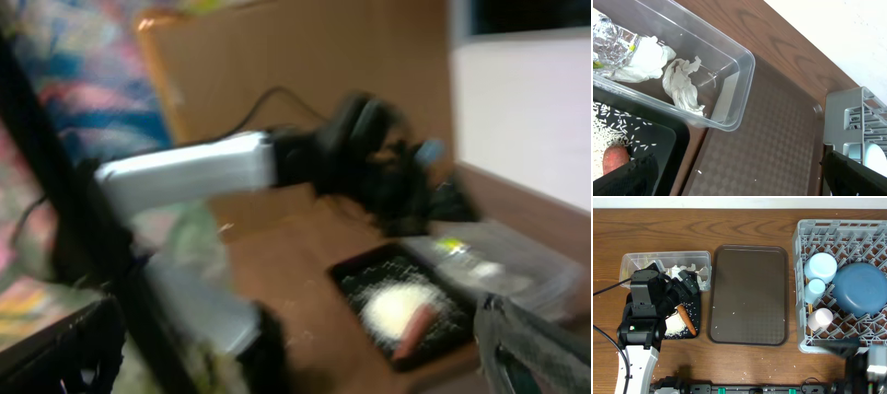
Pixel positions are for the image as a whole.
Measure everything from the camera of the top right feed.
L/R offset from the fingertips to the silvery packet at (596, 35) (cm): left by 18.8
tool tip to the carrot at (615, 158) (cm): 19.3
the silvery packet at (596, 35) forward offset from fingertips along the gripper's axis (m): 0.173
